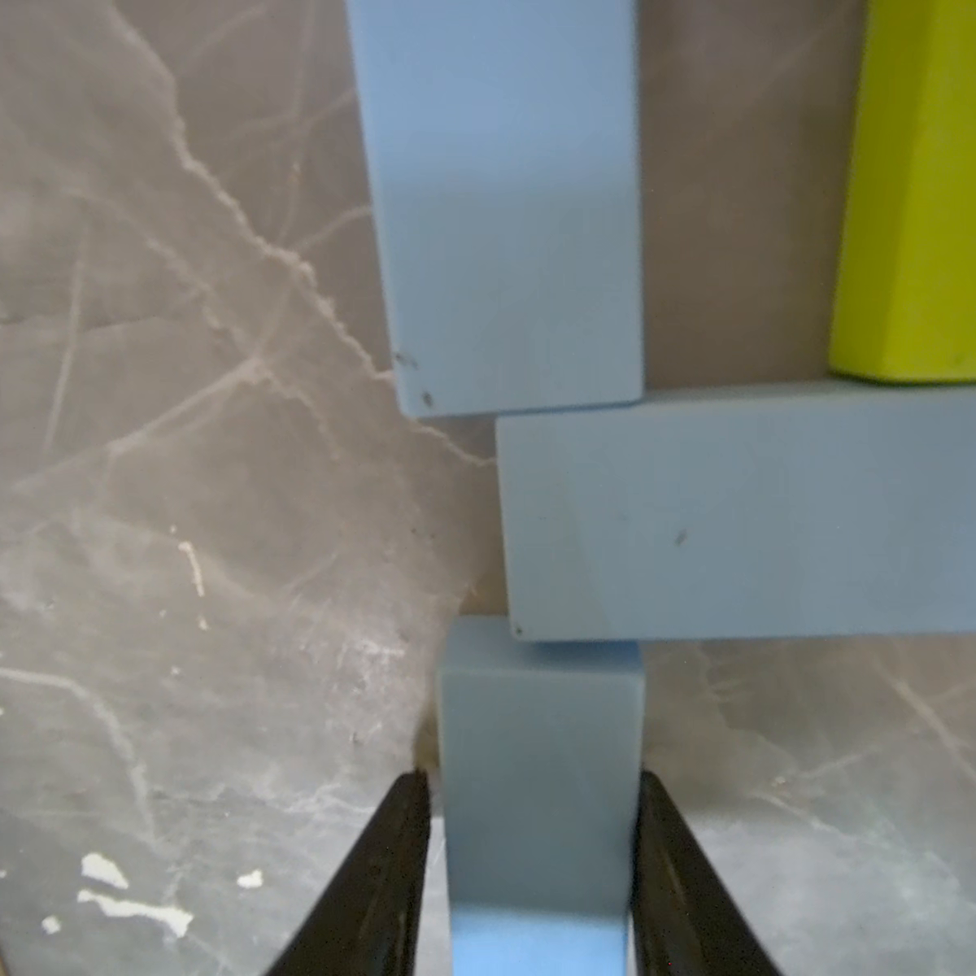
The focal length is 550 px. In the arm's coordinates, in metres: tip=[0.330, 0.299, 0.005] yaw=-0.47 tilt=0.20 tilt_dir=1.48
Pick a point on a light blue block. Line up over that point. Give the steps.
Light blue block: at (542, 760)
Spot straight below the gripper: (517, 804)
Error right in the picture ≈ 0.004 m
Error up in the picture ≈ 0.020 m
Picture right, in the arm's axes = (cos(yaw), sin(yaw)) = (cos(-0.47), sin(-0.47)) = (0.892, -0.453)
Picture up, in the arm's axes = (-sin(yaw), cos(yaw)) = (0.453, 0.892)
Move = error right × picture right + error up × picture up = 0.004 × (0.892, -0.453) + 0.020 × (0.453, 0.892) = (0.013, 0.016) m
Target = tip + move = (0.330, 0.299) + (0.013, 0.016) = (0.343, 0.315) m
Distance to move = √(0.013² + 0.016²) = 0.021 m
Lined up before moving (within 0.02 m)? 0.021 ≥ 0.02, so no
